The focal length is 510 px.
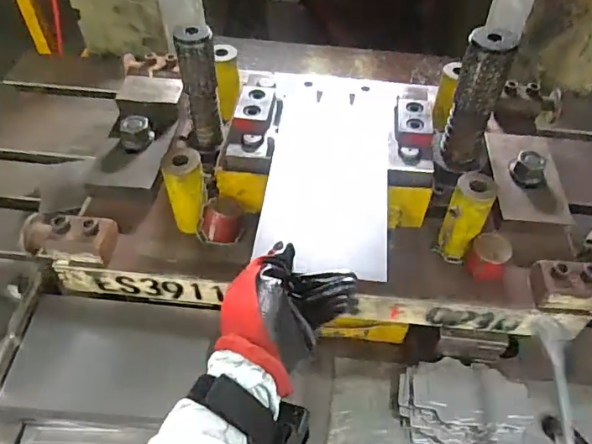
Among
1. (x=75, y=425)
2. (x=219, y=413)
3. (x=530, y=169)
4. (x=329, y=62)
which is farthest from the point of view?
(x=329, y=62)

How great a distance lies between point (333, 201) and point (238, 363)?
0.209m

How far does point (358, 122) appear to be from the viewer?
1.906ft

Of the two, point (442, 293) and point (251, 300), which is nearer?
point (251, 300)

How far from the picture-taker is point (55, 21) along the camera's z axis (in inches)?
47.13

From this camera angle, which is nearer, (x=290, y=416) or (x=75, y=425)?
(x=290, y=416)

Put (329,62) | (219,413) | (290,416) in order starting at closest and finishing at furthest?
(219,413) < (290,416) < (329,62)

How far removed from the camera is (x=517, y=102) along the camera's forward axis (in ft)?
2.329

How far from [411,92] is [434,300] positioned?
25.9 cm

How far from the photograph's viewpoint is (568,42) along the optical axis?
0.914m

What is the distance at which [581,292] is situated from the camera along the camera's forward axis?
1.652ft

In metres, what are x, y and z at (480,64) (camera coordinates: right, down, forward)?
(0.181, -0.155, 0.492)

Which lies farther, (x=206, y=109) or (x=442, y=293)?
(x=206, y=109)

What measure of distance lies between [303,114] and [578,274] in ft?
1.115

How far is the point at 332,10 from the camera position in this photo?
224.8 cm

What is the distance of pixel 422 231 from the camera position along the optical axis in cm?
57.6

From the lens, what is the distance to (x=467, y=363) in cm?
57.9

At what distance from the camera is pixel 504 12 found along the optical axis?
40.93 inches

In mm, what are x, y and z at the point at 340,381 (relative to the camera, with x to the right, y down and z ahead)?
(53, 191, 604)

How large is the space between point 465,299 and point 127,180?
41.0cm

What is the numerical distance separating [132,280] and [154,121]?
22.7 cm

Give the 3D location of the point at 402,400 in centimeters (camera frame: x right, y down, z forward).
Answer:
(11.9, 19.9, 56.1)

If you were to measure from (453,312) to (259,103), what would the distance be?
0.313m
